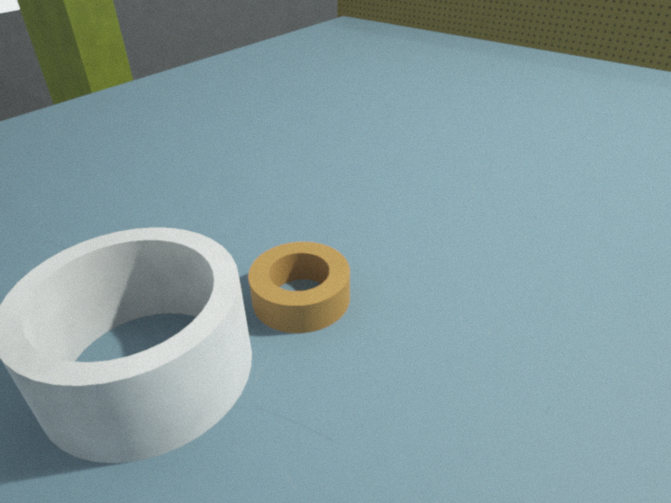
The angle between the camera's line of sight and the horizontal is 37 degrees.
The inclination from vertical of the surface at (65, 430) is 0 degrees.
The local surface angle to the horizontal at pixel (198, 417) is 90 degrees.
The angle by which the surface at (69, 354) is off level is 90 degrees.
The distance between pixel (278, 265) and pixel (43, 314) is 113 mm.
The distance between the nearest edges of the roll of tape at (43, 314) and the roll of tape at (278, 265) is 10 mm.
